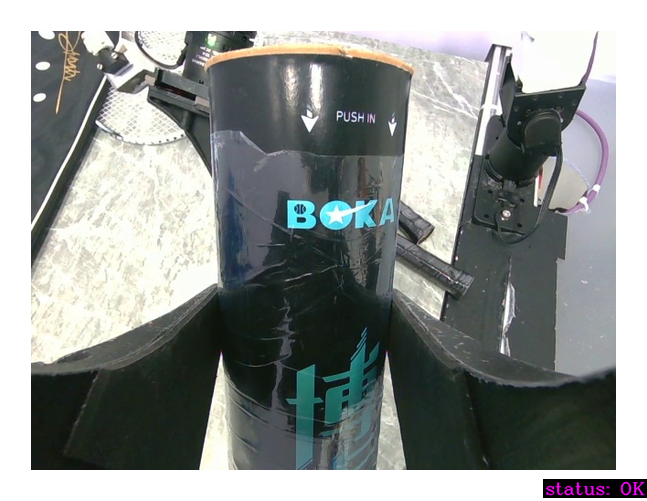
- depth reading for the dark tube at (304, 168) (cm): 9.4
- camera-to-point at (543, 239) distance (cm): 42.8
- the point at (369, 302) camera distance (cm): 11.2
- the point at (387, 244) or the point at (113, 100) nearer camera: point at (387, 244)
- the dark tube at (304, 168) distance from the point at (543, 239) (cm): 43.0
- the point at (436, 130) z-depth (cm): 52.2
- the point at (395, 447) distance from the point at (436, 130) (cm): 42.1
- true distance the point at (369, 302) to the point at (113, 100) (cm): 59.8
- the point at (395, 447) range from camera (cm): 32.4
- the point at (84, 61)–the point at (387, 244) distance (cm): 64.4
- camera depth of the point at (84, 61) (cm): 54.2
